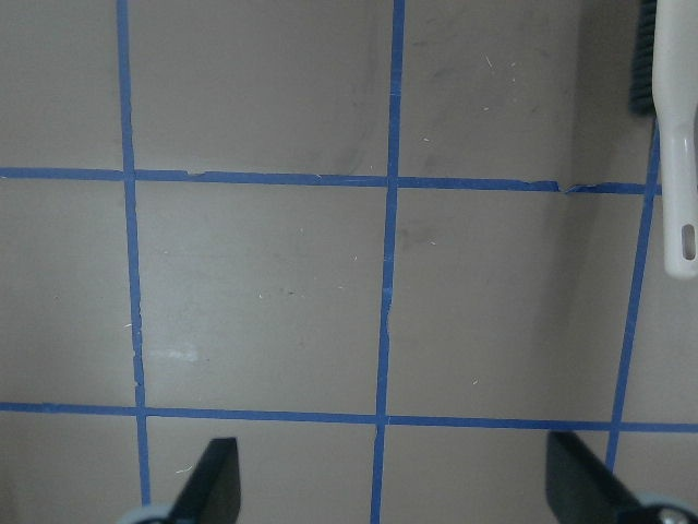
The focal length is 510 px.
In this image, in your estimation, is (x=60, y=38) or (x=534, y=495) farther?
(x=534, y=495)

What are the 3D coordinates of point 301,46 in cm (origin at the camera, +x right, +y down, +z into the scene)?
(-4.3, -19.1, 44.4)

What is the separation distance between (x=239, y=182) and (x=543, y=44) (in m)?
0.30

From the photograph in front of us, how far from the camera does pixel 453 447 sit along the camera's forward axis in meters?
0.52

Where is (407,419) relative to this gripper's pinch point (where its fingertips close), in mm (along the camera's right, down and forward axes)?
(46, 101, 356)

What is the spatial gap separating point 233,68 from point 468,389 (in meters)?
0.38

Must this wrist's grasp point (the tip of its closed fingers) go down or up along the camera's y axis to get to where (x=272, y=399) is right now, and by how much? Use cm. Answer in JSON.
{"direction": "down", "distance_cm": 7.9}

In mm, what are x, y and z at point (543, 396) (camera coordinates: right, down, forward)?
(195, 134, 509)

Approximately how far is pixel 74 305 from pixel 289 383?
0.23 m

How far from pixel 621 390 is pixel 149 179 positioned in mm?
503

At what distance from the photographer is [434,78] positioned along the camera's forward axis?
44.8cm

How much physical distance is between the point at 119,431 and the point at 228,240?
23.6cm

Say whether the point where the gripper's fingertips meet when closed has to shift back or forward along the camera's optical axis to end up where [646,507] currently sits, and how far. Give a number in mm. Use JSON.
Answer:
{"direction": "back", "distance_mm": 53}

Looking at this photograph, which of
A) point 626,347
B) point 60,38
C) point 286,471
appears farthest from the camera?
point 286,471

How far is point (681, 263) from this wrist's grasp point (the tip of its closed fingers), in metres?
0.34

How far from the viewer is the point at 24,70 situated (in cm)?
45.1

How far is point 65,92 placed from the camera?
17.89 inches

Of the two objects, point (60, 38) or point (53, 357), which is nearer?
point (60, 38)

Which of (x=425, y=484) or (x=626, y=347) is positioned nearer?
(x=626, y=347)

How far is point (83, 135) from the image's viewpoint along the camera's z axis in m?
0.46

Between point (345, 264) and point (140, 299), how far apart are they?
20.3 cm

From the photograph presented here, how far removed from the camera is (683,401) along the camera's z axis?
1.666 ft

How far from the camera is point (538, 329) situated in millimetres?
495

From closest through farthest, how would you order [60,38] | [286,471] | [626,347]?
[60,38] < [626,347] < [286,471]

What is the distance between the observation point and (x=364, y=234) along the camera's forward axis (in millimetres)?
478

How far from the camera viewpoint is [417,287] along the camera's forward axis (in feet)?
1.60

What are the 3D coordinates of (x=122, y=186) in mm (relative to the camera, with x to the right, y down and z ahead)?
(-212, -72, 471)
